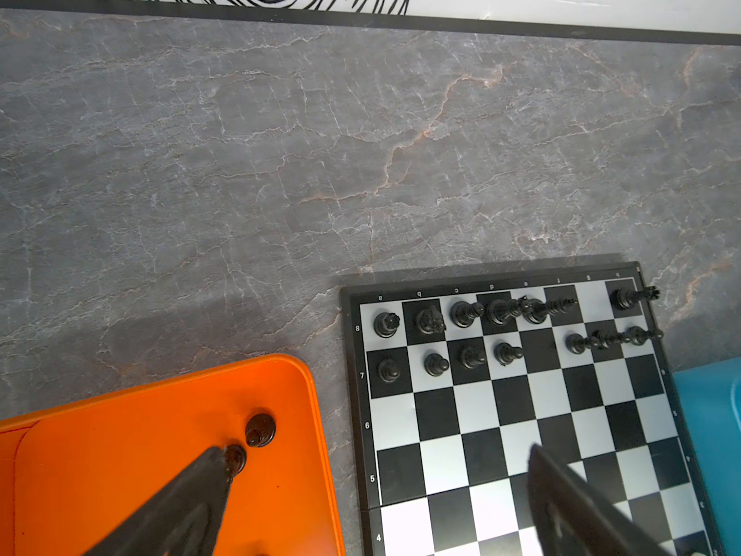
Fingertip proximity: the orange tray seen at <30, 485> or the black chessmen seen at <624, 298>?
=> the orange tray
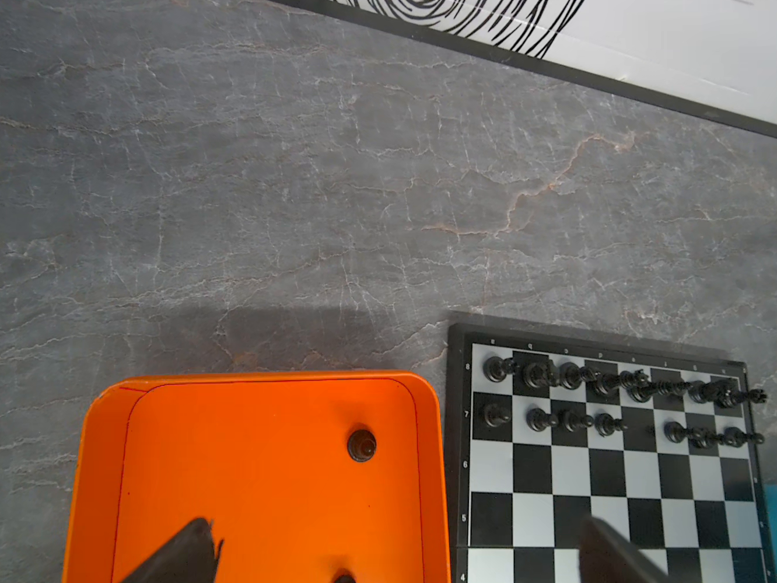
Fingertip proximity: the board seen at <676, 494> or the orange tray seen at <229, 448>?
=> the orange tray
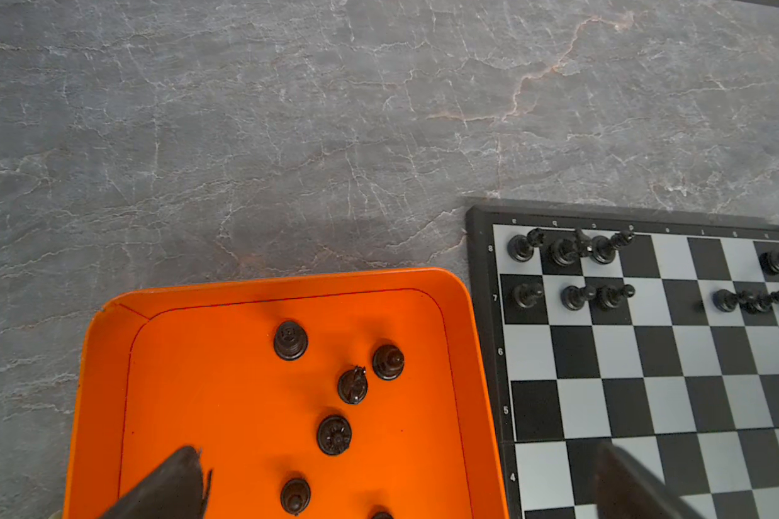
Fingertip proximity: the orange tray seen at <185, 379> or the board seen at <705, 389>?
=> the orange tray
